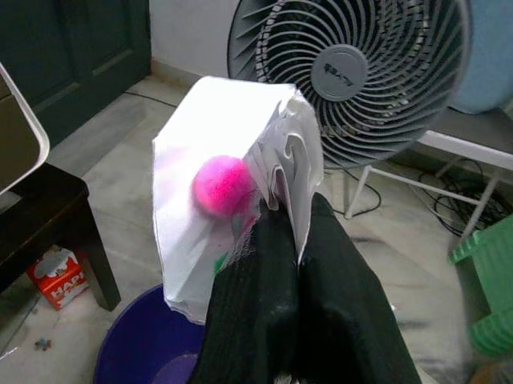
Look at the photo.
How wide is the pink pompom, so I know how far to open the claw? In inches, please. -> Approximately 0.7 in.
